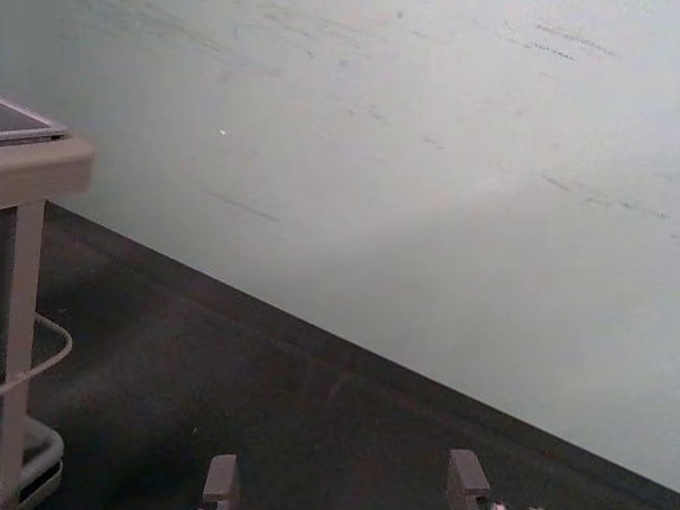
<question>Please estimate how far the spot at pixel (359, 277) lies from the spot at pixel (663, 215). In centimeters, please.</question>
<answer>About 36.9 cm, straight-line.</answer>
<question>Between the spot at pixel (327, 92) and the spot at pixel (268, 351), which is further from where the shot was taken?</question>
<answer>Probably the spot at pixel (327, 92).</answer>
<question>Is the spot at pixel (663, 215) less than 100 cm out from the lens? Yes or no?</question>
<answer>yes</answer>
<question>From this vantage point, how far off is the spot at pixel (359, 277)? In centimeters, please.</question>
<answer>That's 73.8 cm.</answer>
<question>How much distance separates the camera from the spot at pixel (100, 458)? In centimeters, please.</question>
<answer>About 24.7 cm.</answer>
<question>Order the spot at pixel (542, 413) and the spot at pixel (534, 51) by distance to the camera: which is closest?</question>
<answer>Looks like the spot at pixel (534, 51).</answer>
